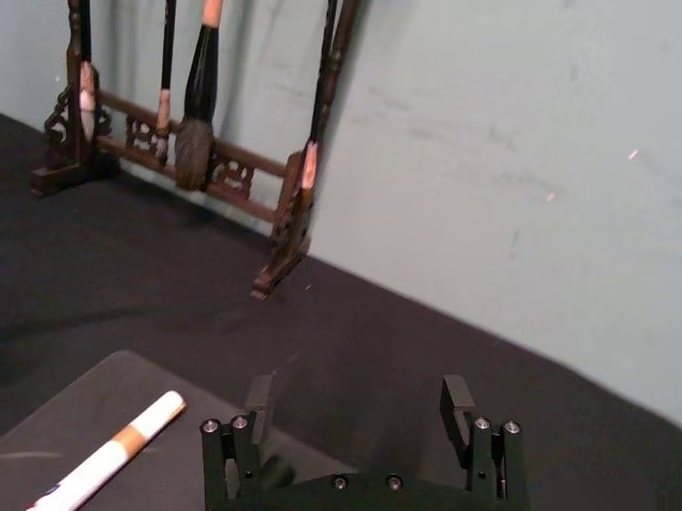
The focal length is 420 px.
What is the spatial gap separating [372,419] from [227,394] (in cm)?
10.1

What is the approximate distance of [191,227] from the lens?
1.431 ft

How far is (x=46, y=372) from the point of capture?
260 mm

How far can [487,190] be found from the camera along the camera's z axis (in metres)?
0.36

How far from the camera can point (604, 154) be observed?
31.7 centimetres

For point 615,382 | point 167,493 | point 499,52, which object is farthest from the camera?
point 615,382

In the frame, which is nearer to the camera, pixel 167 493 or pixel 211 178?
pixel 167 493

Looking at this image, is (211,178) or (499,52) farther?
(211,178)

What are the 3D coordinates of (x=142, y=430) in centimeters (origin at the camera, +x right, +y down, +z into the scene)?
(-11.2, 10.0, 23.7)

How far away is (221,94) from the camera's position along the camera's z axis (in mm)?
414

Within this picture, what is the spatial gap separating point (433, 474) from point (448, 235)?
20.3 cm

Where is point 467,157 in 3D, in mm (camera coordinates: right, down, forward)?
(109, -84, 354)

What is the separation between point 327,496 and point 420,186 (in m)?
0.31

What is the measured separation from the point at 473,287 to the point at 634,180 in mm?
155

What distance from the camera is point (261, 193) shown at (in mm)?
443

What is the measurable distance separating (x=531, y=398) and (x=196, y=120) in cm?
36.2

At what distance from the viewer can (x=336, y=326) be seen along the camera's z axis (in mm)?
365

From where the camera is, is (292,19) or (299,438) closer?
(299,438)

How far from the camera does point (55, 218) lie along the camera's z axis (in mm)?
390

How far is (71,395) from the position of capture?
25.1 centimetres

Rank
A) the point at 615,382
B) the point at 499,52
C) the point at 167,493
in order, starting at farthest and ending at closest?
1. the point at 615,382
2. the point at 499,52
3. the point at 167,493

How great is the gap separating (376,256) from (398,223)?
0.04 metres

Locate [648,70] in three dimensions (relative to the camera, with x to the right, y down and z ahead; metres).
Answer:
(0.214, -0.128, 0.287)
